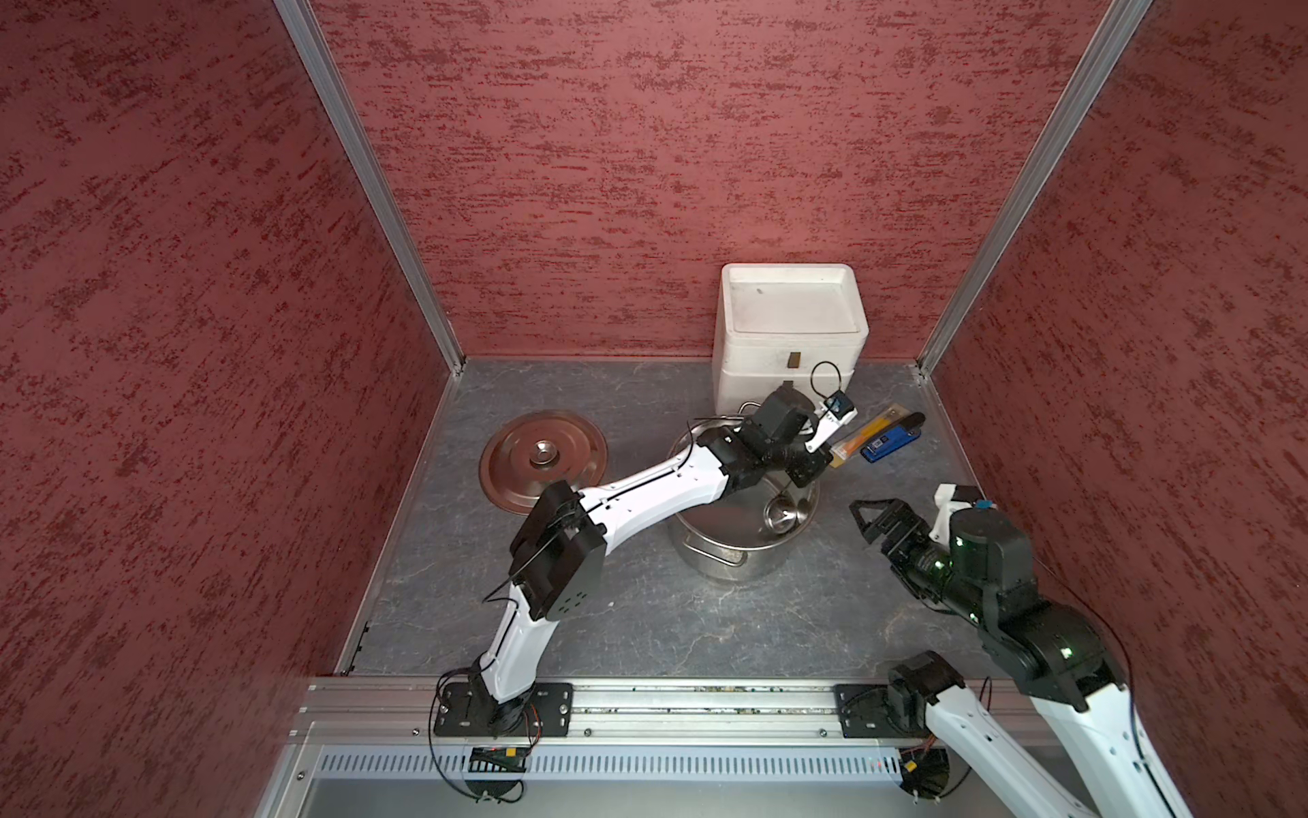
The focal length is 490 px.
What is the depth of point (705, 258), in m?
1.047
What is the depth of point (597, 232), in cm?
99.4
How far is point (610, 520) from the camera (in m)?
0.510
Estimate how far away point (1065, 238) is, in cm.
84.4
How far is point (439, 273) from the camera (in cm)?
108.0
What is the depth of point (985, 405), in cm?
105.6
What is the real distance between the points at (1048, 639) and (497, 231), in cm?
105.1
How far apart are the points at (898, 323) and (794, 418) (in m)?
0.716
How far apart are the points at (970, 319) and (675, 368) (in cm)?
68.0
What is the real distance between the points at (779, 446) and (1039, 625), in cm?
33.1
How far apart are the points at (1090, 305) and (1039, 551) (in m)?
0.439
